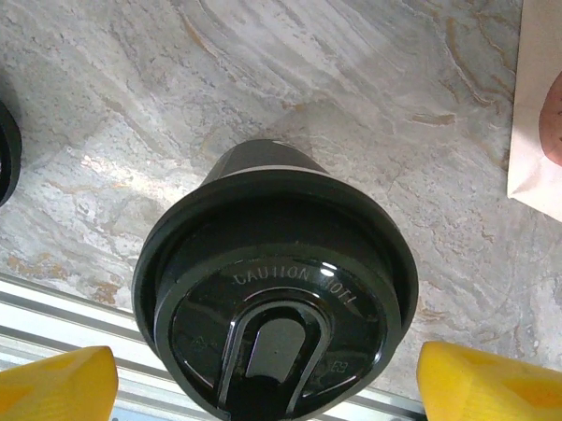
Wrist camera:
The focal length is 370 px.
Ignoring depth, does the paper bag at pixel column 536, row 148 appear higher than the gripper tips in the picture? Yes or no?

yes

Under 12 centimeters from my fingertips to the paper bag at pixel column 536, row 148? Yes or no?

no

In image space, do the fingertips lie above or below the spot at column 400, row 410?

above

